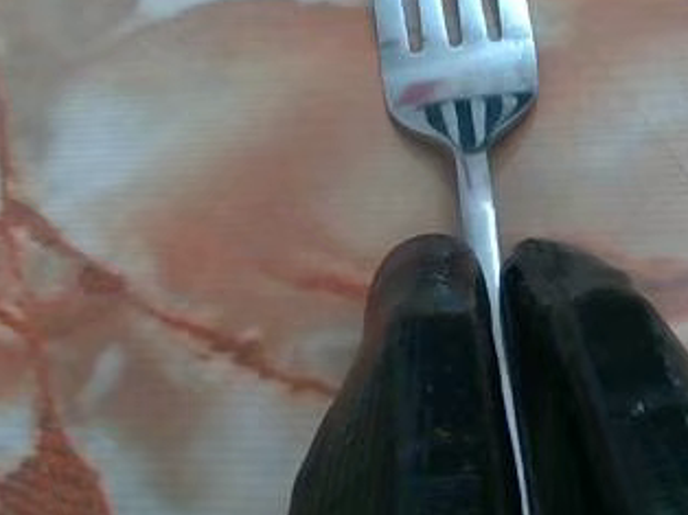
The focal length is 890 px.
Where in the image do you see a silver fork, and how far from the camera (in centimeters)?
[459,75], 12.7 centimeters

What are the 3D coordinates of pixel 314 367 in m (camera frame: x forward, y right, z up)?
(0.113, -0.004, -0.014)

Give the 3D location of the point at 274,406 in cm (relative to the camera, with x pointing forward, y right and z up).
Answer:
(11.1, -0.8, -1.8)

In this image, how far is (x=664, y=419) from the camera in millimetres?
69

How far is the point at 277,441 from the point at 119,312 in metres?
0.03

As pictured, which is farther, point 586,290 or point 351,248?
point 351,248

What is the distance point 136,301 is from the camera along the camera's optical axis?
122 mm

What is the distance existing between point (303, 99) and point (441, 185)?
27 millimetres

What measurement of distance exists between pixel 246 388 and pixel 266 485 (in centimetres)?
1.3

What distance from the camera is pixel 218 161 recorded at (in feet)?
0.43

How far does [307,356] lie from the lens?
113 millimetres

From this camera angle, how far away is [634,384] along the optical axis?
0.07 metres

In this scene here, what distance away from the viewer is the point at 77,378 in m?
0.12

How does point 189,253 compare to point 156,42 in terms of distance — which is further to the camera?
point 156,42

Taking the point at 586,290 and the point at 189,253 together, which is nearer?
the point at 586,290

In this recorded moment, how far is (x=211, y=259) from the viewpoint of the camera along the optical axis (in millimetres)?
123

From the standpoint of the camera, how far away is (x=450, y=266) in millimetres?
102

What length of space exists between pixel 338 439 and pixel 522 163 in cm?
5.7
